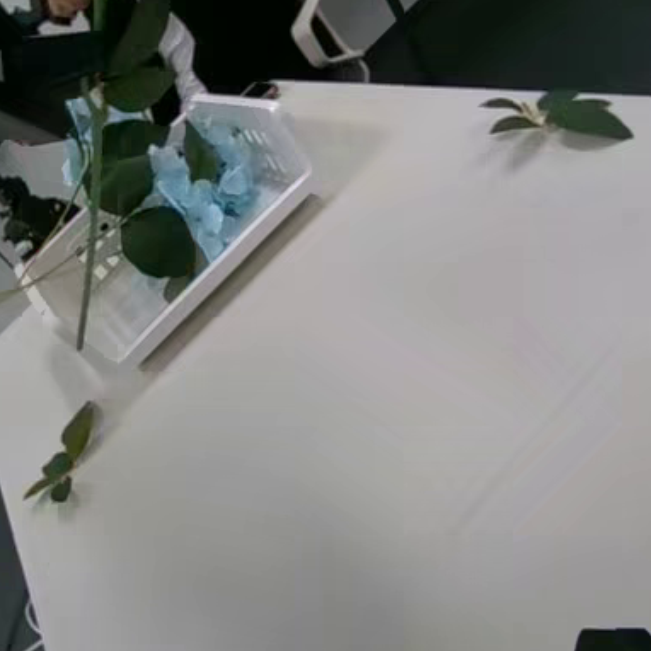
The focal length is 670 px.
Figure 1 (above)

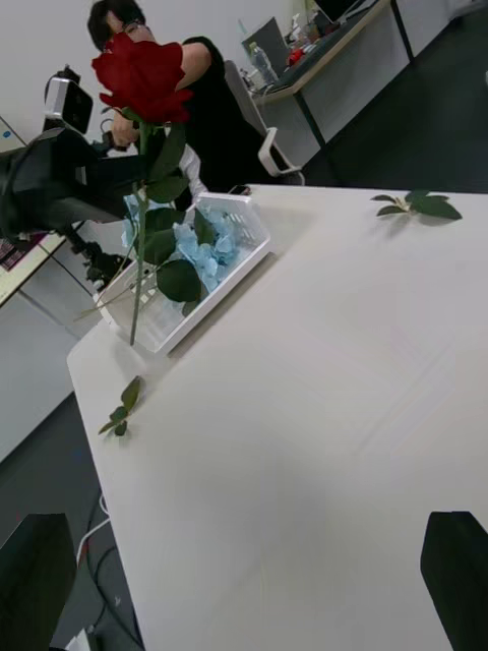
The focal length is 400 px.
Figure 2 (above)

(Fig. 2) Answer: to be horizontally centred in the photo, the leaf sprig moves left.
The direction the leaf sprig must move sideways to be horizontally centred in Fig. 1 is left.
